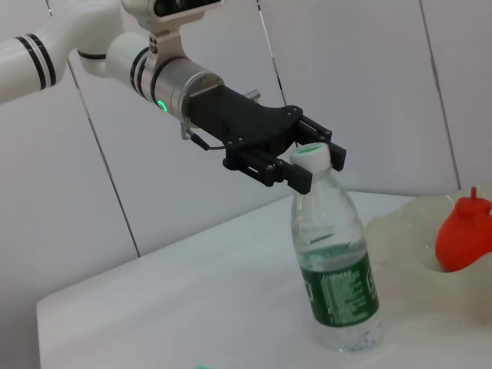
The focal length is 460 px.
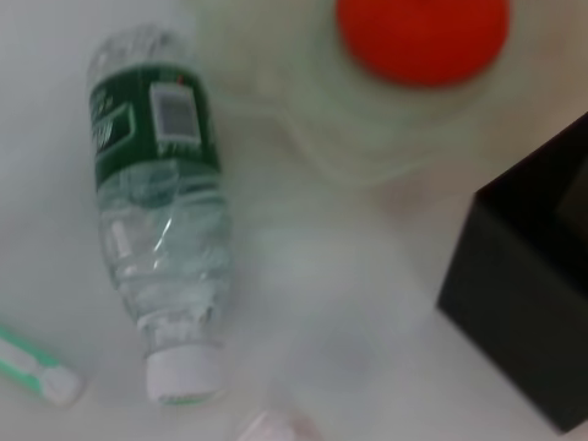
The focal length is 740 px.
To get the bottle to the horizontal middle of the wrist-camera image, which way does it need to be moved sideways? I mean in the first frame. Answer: Left.
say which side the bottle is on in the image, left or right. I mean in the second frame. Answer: Left.
